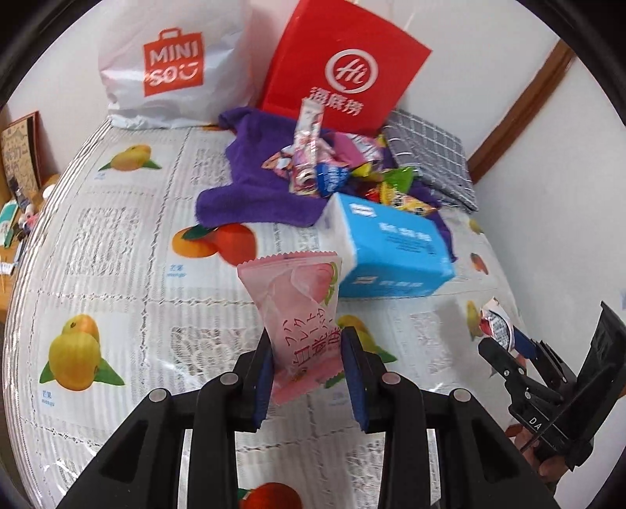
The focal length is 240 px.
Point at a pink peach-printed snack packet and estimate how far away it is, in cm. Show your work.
Pixel: (292, 289)
Edge pixels: (286, 253), (321, 382)
Apparent size = √((321 - 286)² + (382 - 253)²) = 134 px
Physical size ≈ 6.4 cm
Depth = focal length × physical size / apparent size = 240 × 6.4 / 134 = 11.5 cm
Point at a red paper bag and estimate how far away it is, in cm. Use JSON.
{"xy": [372, 71], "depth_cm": 27.4}
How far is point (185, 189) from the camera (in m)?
0.230
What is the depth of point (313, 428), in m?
0.159
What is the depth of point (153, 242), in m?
0.186
